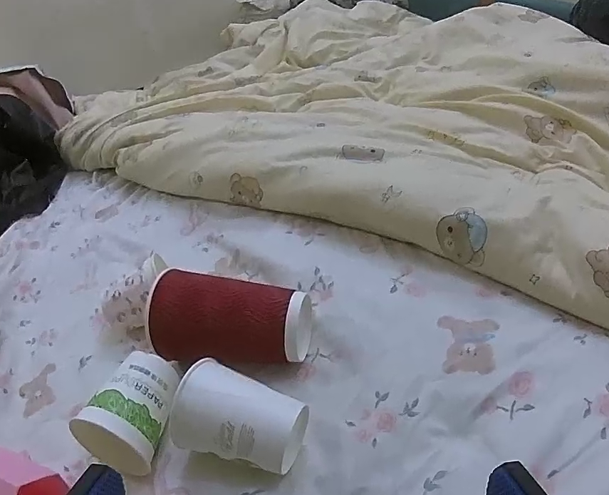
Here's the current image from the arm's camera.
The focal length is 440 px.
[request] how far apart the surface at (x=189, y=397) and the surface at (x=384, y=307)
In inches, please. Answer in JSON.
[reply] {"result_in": 7.3}
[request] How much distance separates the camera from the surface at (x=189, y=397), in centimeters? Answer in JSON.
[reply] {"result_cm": 26.5}
